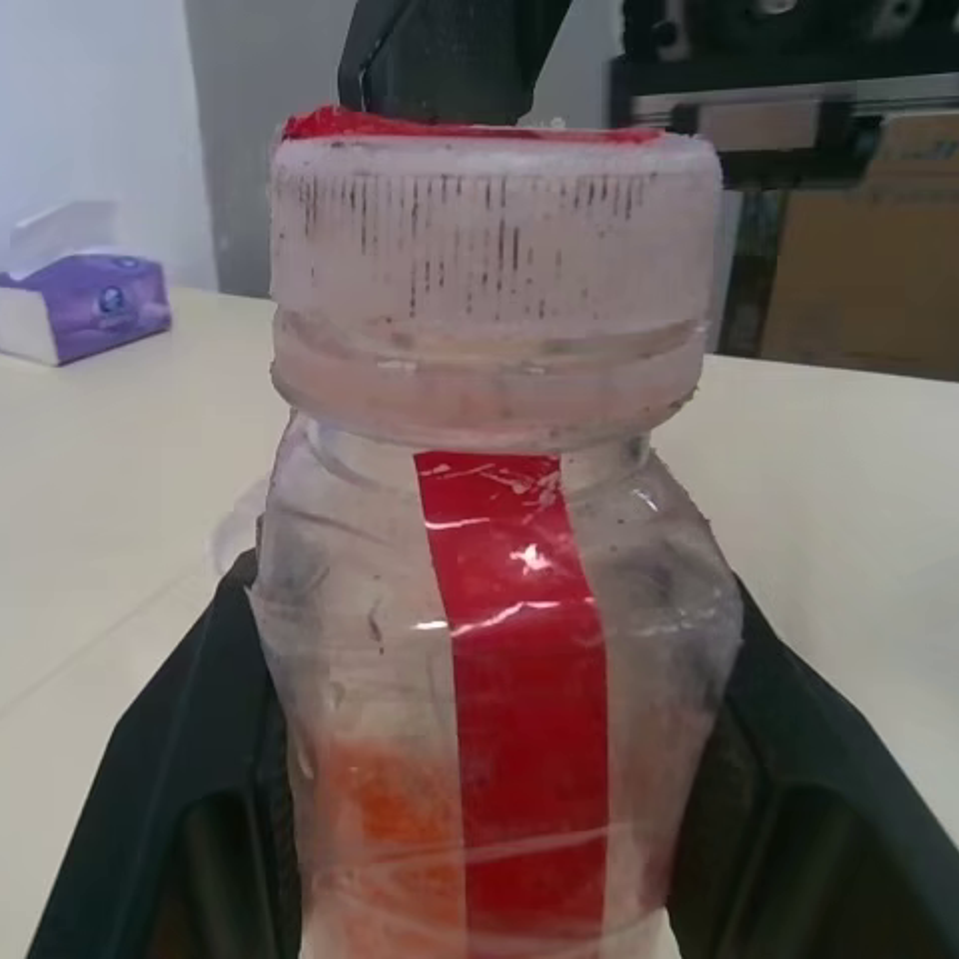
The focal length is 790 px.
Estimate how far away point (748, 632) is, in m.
0.070
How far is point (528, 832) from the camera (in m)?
0.062
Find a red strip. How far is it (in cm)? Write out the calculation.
Pixel: (524, 662)
Opposite edges: (457, 698), (606, 681)
Apparent size = √((606 - 457)² + (698 - 681)²) = 150 px
True size ≈ 1.1 cm
Distance = focal length × true size / apparent size = 790 × 1.1 / 150 = 5.8 cm
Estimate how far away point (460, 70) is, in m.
0.098
